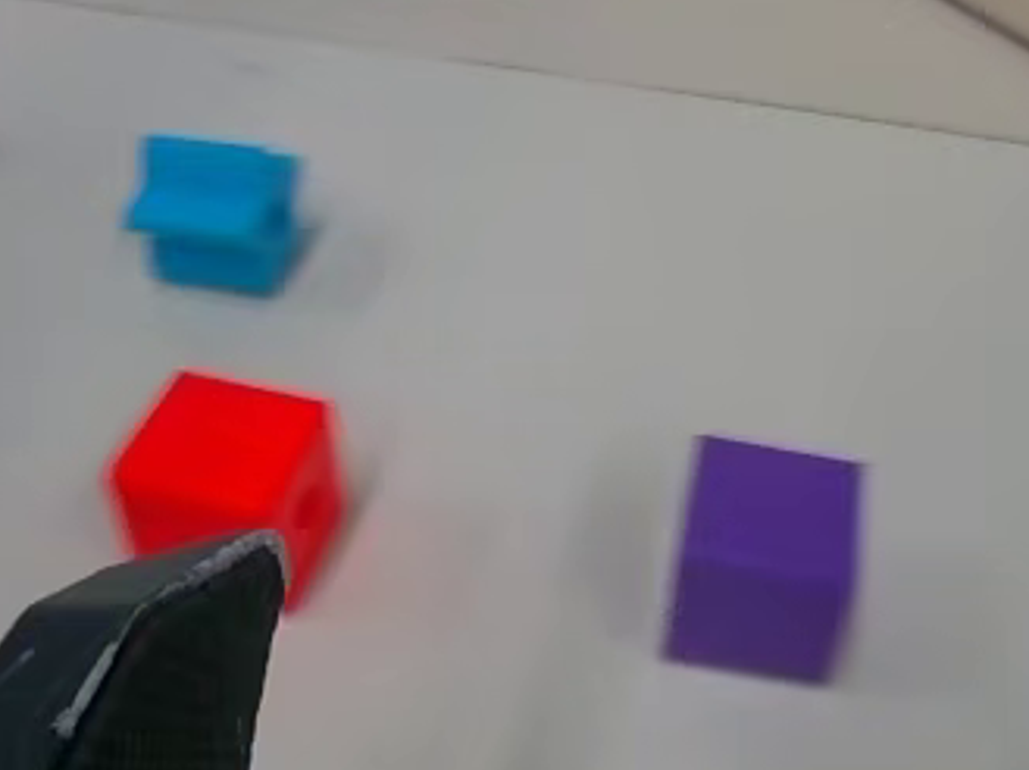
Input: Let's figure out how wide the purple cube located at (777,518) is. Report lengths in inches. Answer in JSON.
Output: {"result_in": 1.0}
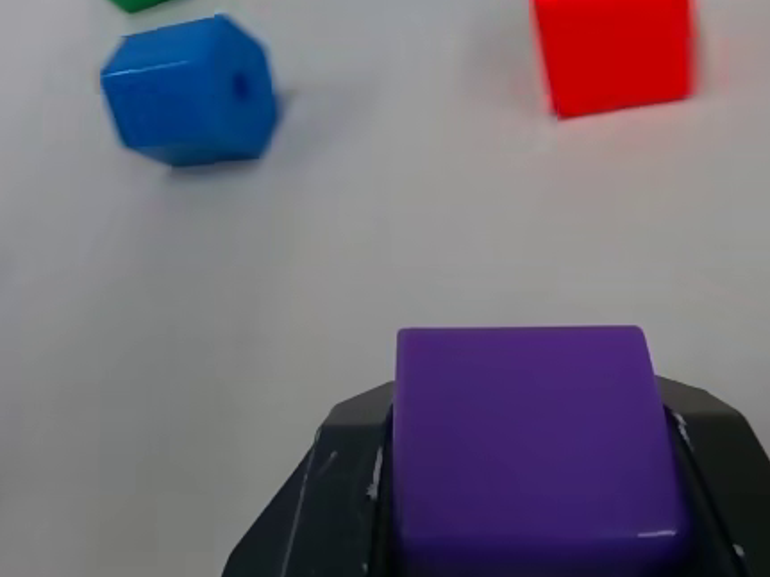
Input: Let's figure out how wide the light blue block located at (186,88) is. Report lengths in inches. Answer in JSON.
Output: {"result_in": 1.5}
